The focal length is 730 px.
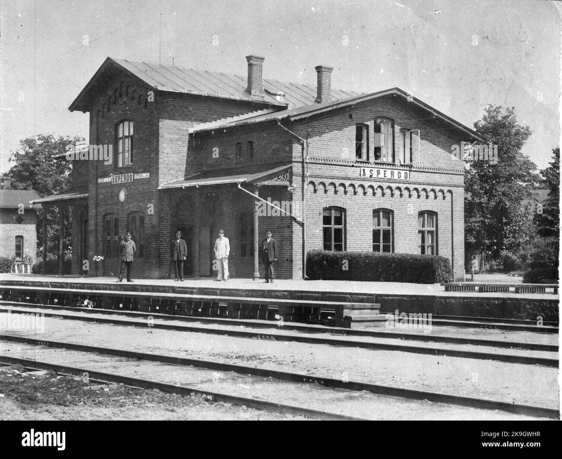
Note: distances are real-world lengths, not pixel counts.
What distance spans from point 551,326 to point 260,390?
701cm

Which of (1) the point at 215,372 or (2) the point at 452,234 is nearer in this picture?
(1) the point at 215,372

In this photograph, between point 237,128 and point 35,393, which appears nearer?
point 35,393

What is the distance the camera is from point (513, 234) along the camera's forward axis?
4472cm

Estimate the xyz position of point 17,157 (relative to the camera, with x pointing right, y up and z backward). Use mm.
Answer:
(-21565, 5901, -59719)

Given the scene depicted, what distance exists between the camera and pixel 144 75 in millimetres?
29047

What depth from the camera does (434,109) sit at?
28.3 m

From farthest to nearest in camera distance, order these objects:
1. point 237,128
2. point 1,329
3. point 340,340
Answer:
point 237,128 → point 1,329 → point 340,340

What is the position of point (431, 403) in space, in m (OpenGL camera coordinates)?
(1.45, -1.68, -7.02)

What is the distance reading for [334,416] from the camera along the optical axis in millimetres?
6277

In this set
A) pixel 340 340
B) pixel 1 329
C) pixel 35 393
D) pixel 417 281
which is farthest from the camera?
pixel 417 281

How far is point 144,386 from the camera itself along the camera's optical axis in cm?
812

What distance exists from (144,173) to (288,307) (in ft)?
51.0

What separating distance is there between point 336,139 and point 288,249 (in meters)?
4.50

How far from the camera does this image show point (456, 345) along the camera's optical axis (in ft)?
37.3

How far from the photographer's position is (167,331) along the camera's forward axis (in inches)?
569

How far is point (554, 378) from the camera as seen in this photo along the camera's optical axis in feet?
27.5

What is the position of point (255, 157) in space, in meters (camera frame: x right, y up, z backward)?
(-0.93, 2.64, -26.75)

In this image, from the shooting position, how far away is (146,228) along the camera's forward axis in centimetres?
2936

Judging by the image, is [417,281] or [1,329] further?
[417,281]

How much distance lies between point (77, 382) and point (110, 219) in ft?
78.9

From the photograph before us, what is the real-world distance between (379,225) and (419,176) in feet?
9.31

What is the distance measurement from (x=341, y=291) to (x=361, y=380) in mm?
9011
